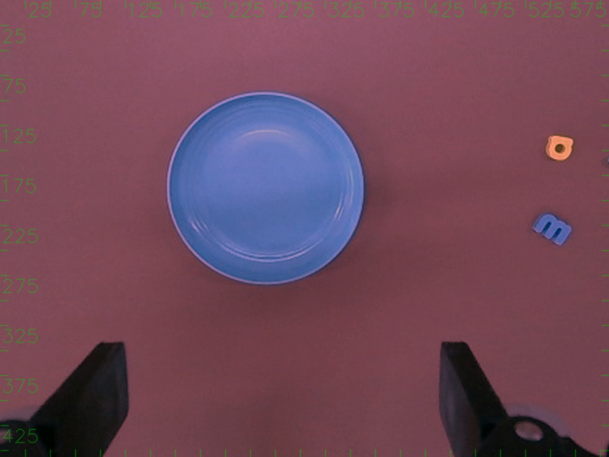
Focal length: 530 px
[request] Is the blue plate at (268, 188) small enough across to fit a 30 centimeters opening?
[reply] Yes.
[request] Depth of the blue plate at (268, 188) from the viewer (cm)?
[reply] 55.4
